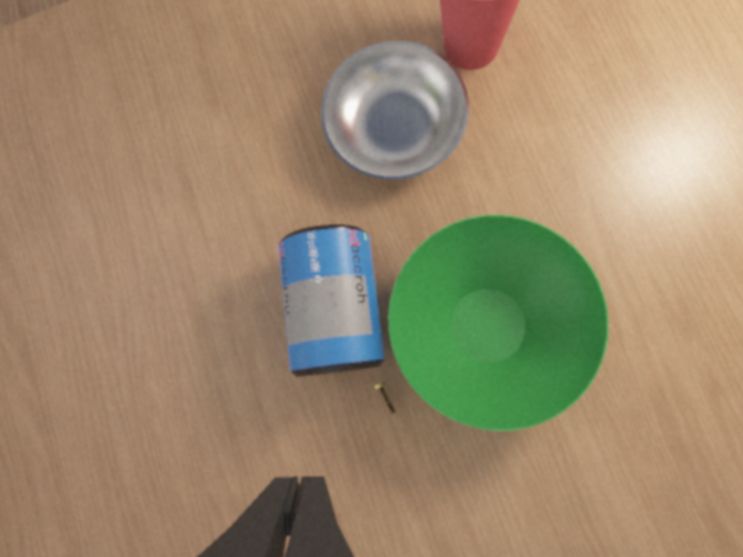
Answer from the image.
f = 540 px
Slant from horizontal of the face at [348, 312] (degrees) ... 28 degrees
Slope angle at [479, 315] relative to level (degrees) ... 0 degrees
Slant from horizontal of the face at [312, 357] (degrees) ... 20 degrees
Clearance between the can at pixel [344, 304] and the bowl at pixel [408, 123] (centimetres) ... 4.8 cm
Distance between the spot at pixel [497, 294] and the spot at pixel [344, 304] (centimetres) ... 14.0 cm
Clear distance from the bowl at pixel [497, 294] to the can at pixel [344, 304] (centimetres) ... 1.2 cm
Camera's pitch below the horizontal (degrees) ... 79 degrees
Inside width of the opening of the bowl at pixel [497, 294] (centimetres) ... 15.7 cm
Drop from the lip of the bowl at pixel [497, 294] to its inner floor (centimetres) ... 5.5 cm
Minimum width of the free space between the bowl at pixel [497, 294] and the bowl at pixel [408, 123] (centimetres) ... 6.0 cm
